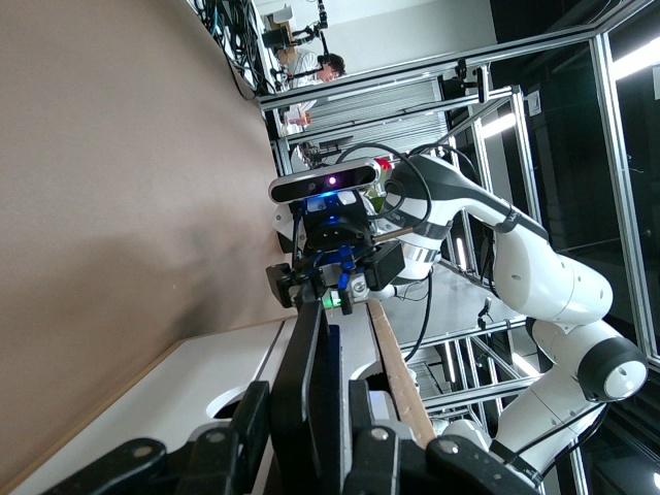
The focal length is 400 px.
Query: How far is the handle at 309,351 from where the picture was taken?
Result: 0.181 meters.
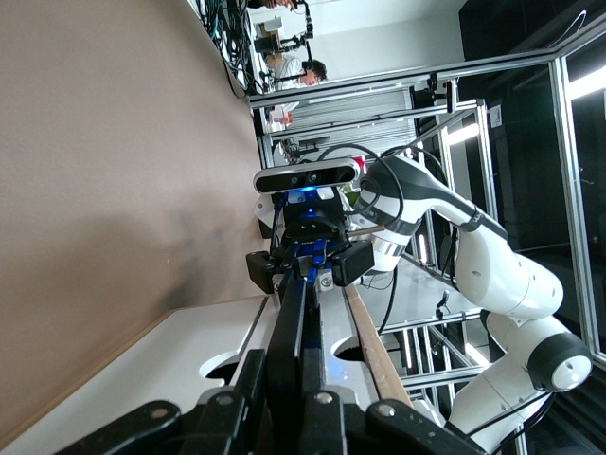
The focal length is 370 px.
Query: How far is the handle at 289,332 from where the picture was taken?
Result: 0.160 meters.
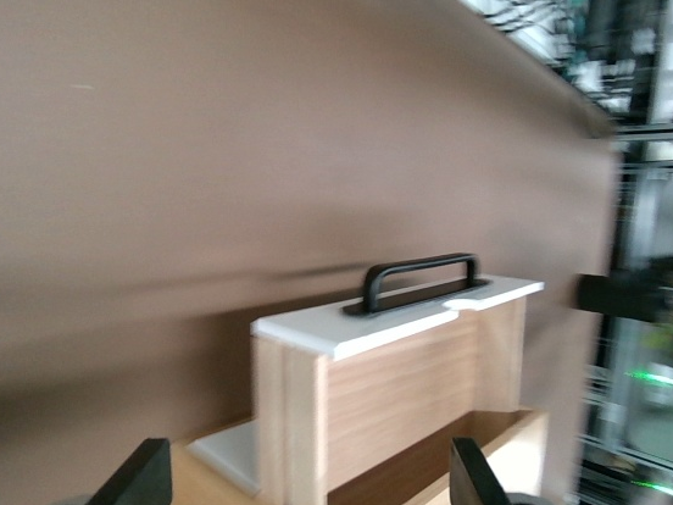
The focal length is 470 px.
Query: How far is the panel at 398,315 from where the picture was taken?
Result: 0.376 meters.
